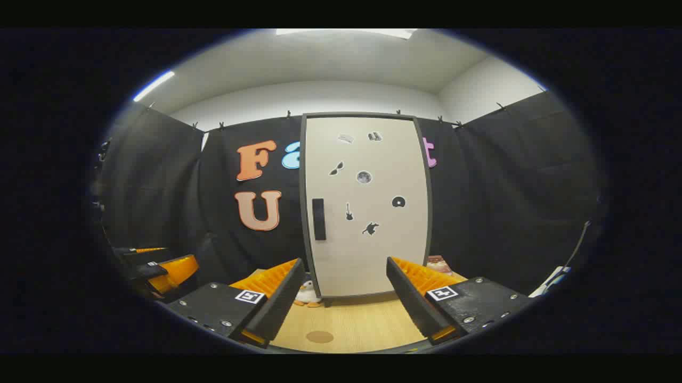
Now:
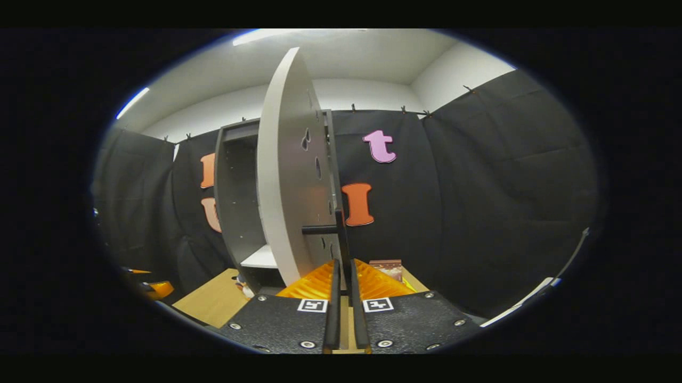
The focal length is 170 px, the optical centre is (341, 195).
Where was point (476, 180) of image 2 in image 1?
[498, 185]
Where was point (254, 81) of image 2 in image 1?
[293, 76]
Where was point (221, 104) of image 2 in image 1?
[260, 99]
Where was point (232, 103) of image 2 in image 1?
[271, 99]
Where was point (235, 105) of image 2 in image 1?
[275, 99]
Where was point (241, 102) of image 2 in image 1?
[280, 96]
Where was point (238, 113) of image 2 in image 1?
[280, 109]
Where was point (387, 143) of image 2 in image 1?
[429, 150]
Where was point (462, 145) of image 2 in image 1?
[488, 155]
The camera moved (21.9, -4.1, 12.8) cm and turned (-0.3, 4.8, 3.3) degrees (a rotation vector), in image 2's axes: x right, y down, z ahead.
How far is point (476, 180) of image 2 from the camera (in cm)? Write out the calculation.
In image 1: (498, 185)
Lens distortion: too large to triangulate
Estimated depth ≈ 69.7 cm
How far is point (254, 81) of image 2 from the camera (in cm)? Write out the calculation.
In image 1: (293, 76)
Lens distortion: too large to triangulate
Estimated depth ≈ 127.2 cm
